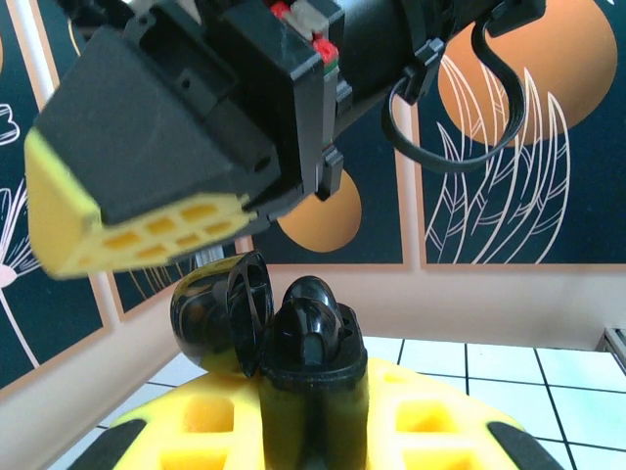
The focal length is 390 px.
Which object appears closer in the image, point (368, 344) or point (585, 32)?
point (585, 32)

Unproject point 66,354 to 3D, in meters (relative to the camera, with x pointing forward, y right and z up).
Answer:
(0.548, -0.351, -0.168)

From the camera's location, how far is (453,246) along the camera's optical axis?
0.673 m

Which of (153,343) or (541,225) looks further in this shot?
(153,343)

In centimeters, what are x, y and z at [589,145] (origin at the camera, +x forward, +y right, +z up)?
(56.1, 40.8, 13.4)

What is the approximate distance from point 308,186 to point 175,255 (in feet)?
0.169

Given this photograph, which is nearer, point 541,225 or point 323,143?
point 323,143

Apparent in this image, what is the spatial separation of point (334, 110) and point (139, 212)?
5.6cm

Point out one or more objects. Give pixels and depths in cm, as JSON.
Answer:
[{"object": "lid", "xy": [220, 304], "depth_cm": 6.9}, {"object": "black case", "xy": [311, 357], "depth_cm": 6.4}]

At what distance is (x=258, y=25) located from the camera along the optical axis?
8.3 cm

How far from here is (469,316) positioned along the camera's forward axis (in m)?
0.694

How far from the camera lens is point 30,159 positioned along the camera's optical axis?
10.1 centimetres

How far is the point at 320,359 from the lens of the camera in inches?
2.54

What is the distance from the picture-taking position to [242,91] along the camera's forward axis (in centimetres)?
10.7

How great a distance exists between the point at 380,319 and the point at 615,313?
1.255 feet

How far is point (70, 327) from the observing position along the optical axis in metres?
0.557

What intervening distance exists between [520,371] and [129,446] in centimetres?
61.1

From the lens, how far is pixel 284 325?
0.071m
